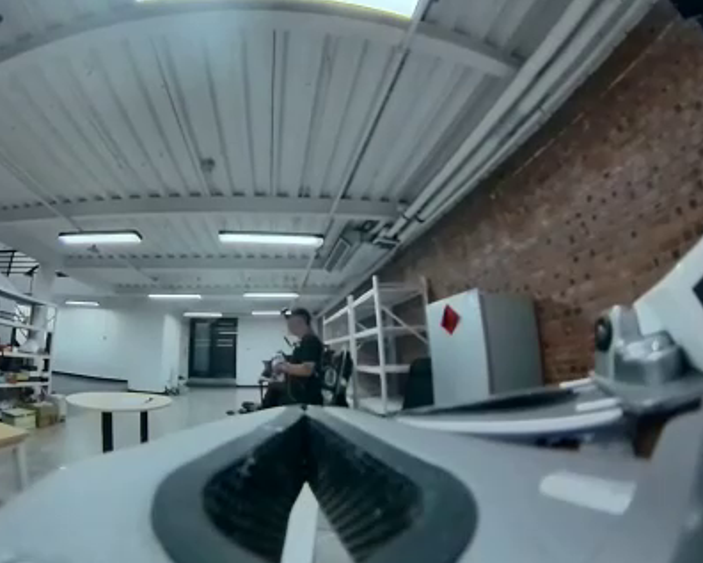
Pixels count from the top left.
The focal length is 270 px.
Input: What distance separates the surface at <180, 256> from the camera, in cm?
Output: 349.9 cm
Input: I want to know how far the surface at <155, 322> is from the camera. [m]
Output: 3.731 m
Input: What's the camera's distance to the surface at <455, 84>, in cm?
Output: 148.6 cm
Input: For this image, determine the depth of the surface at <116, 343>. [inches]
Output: 131.7 in
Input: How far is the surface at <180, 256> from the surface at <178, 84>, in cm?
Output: 295.9 cm
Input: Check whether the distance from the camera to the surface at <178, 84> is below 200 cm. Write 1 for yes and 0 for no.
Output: 1
